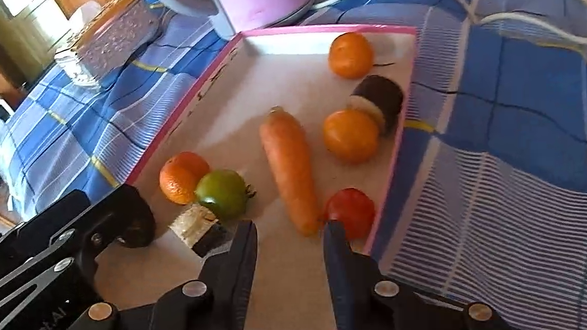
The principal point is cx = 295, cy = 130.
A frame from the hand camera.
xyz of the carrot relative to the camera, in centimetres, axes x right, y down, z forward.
[-0.6, -0.7, 21.3]
